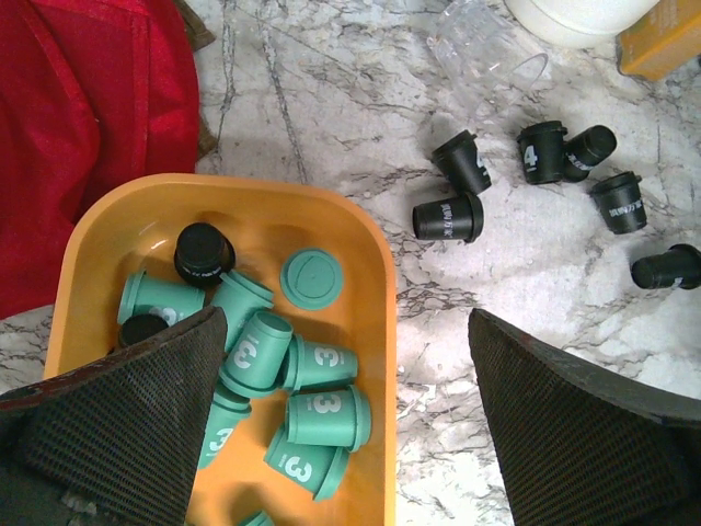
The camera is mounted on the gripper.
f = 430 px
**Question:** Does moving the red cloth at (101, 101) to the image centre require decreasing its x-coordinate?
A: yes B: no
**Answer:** B: no

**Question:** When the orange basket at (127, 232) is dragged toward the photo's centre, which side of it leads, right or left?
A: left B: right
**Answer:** B: right

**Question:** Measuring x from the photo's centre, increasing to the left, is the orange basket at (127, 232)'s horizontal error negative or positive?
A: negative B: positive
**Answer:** B: positive

